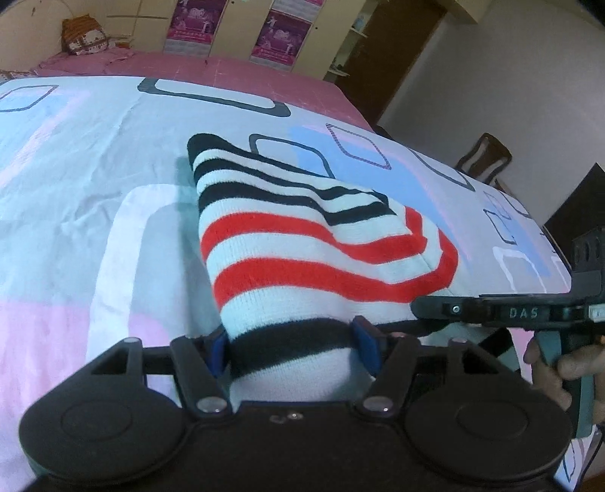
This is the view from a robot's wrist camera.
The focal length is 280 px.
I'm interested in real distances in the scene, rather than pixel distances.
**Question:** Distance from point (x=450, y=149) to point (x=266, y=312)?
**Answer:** 305.9 cm.

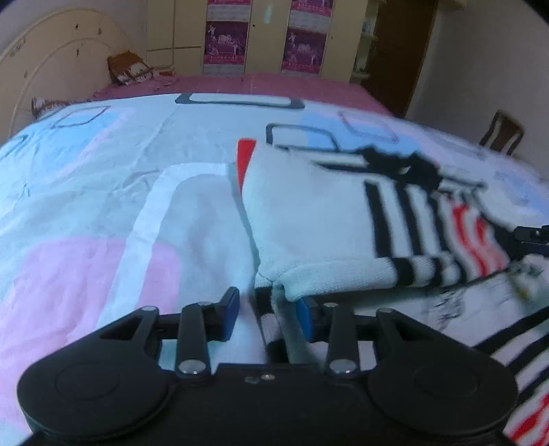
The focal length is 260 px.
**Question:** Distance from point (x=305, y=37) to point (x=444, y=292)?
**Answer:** 256.8 cm.

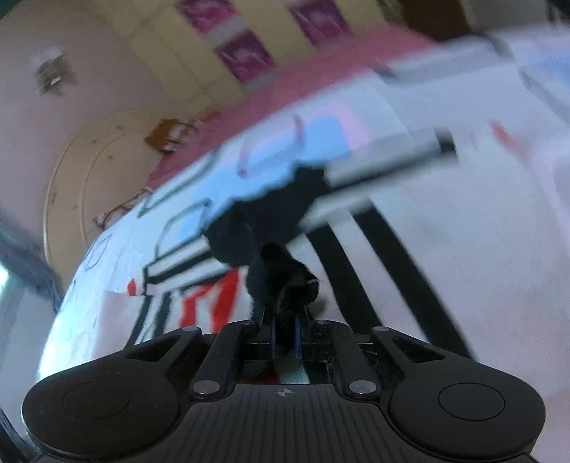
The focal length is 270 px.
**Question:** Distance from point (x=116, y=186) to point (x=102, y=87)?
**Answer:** 87.7 cm.

